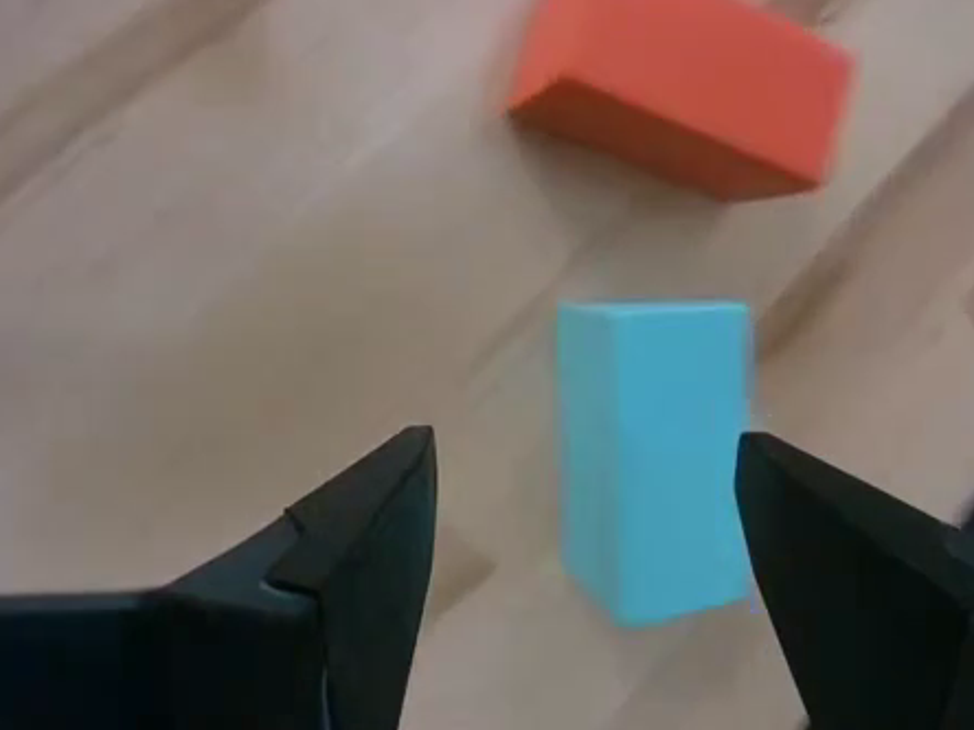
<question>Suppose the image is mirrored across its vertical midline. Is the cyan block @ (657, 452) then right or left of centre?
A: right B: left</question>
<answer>B: left</answer>
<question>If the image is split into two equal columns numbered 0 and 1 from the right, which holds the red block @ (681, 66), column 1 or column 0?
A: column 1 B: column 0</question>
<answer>B: column 0</answer>
